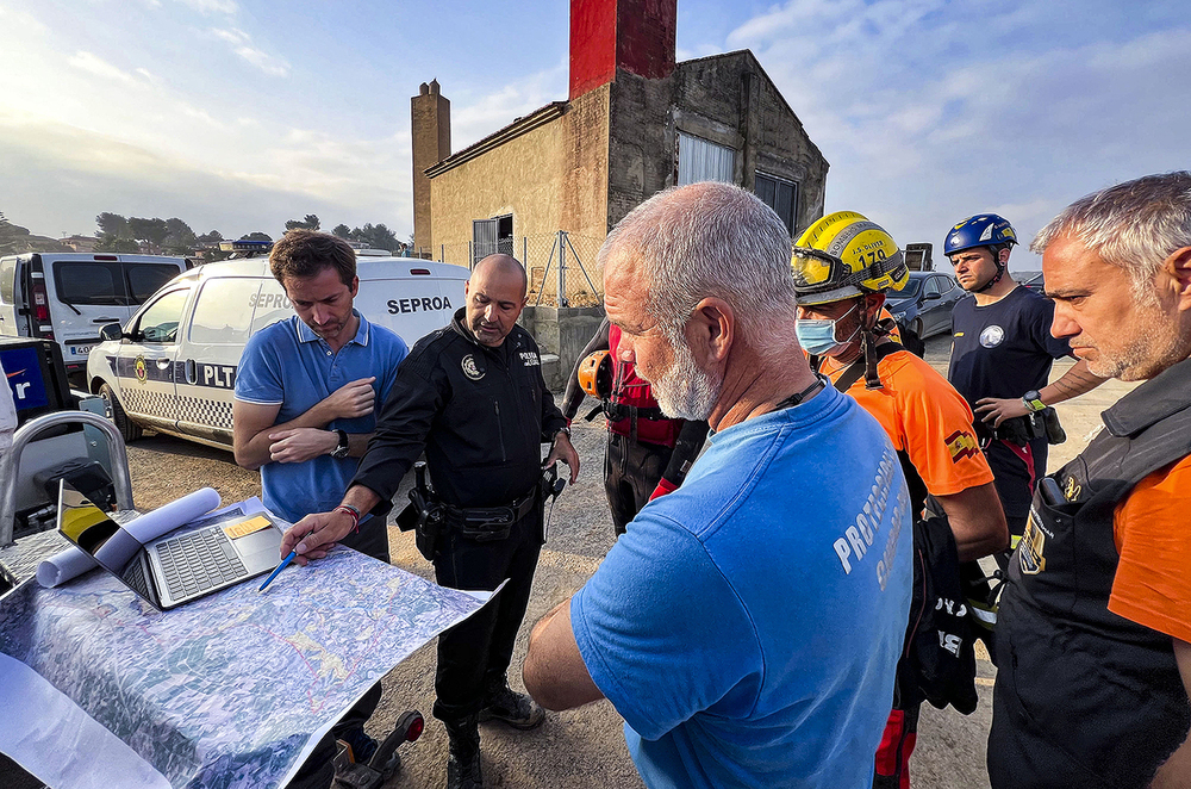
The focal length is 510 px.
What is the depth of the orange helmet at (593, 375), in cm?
312.9
